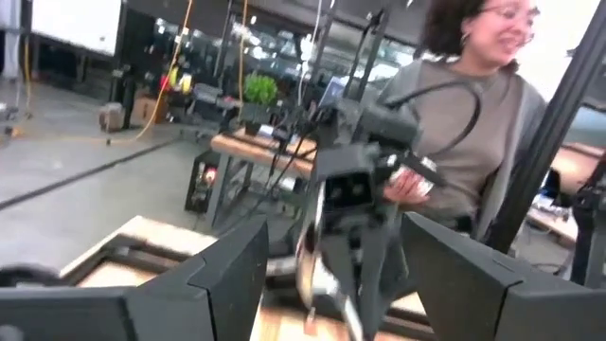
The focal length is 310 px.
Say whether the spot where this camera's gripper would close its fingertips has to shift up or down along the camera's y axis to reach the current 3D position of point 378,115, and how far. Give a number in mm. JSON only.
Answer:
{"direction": "up", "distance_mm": 76}

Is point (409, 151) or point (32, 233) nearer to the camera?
point (409, 151)

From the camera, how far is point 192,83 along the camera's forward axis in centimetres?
413.1

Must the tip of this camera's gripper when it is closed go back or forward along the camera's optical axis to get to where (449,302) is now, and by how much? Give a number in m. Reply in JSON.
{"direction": "back", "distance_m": 0.032}

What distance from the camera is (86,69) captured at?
4638mm

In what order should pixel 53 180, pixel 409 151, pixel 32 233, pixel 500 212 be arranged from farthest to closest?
pixel 53 180
pixel 32 233
pixel 500 212
pixel 409 151

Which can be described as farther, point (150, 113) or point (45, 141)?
point (150, 113)

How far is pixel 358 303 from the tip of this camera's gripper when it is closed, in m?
0.118

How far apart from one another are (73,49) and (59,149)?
2.098 m

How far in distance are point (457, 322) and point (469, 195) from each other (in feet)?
2.603

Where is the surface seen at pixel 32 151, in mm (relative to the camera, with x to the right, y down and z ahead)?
(-2577, -216, 2858)

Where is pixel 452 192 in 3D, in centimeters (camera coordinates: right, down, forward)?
(36.9, 4.7, 77.3)

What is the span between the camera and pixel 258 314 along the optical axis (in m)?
0.585

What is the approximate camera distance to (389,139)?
299 mm

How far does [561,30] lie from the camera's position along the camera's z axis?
3.141 m

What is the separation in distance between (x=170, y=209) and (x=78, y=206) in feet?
2.135

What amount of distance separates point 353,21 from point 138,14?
306.1 cm

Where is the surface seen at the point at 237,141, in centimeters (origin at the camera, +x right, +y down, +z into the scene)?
(-45.0, -21.1, 200.2)

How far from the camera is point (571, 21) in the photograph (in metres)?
3.094

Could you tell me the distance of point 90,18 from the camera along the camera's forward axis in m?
4.115

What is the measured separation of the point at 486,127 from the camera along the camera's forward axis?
2.425 ft

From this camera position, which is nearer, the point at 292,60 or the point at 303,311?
the point at 303,311

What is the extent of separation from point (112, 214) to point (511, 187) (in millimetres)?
2526

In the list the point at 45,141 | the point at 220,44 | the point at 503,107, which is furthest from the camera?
the point at 220,44

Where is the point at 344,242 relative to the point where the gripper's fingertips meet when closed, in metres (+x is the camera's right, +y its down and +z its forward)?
(0.019, 0.033, 0.126)

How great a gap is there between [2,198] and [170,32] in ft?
10.182

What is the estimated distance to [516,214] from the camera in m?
0.570
